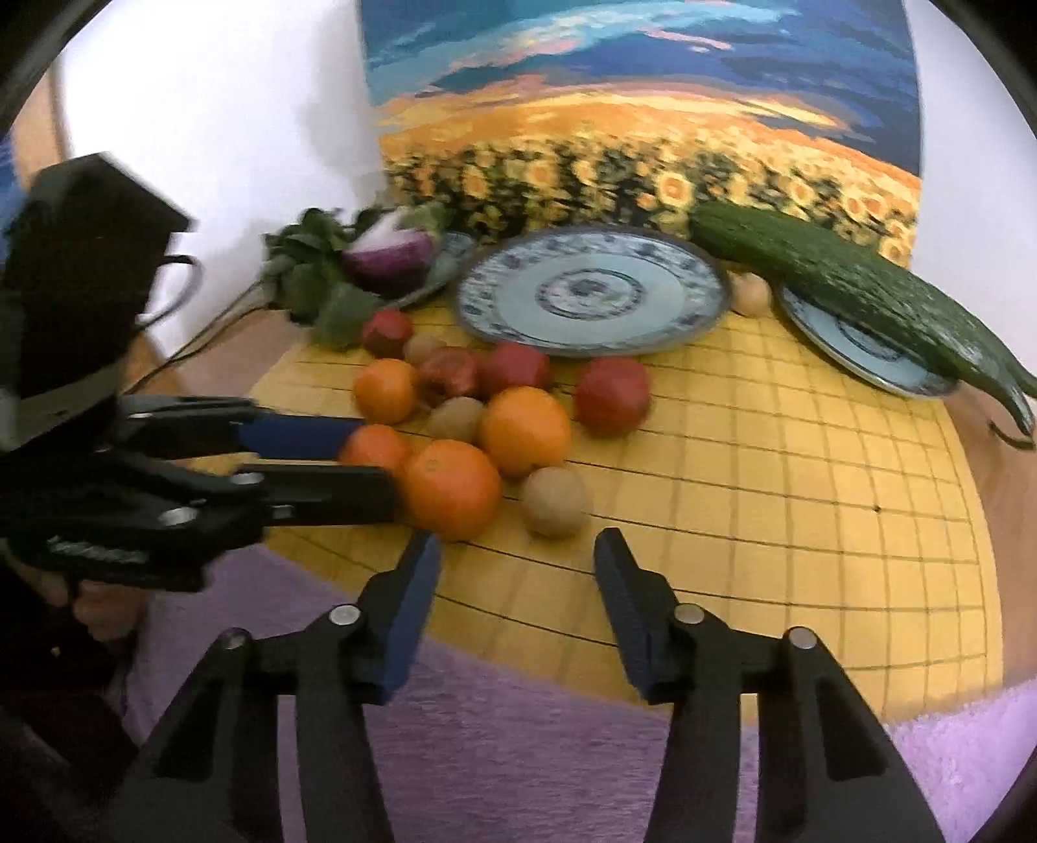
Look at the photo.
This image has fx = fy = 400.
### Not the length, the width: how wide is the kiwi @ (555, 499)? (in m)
0.024

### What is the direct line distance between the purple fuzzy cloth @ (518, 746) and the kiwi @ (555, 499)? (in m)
0.079

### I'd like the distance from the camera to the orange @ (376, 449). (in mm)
139

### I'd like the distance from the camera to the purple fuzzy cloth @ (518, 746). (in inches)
3.4

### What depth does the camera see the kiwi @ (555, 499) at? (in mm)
127

